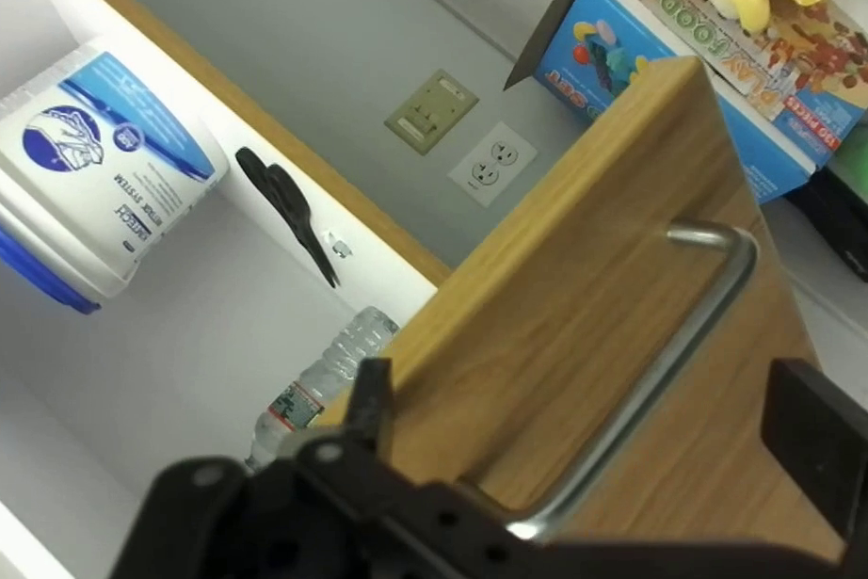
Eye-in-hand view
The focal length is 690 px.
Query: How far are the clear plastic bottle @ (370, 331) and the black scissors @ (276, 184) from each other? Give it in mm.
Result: 189mm
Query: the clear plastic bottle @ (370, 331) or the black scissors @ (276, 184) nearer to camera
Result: the black scissors
